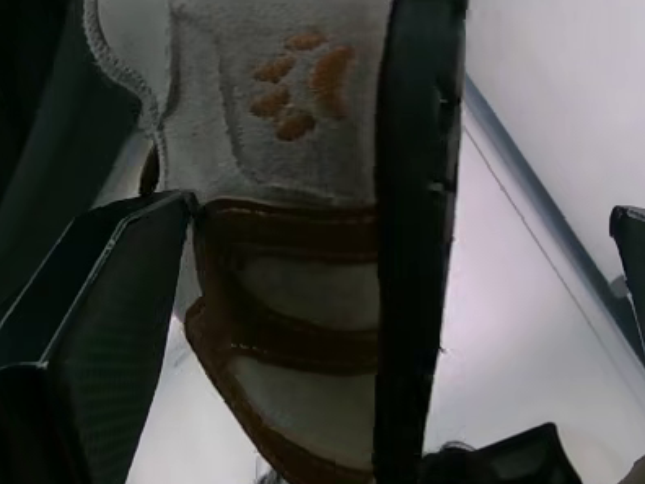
> Please report the distance between the lens and the small white shoe located at (254,111). Answer in meters.
0.10 m
> How far is the point at (334,93) from me, looking through this camera? Answer in meters.
0.09 m
> Kindly provide the distance between the small white shoe located at (254,111) and the point at (570,211). Answer in meters.
0.90 m
> Distance of the point at (126,38) from the lens? Answer in meters.
0.11 m
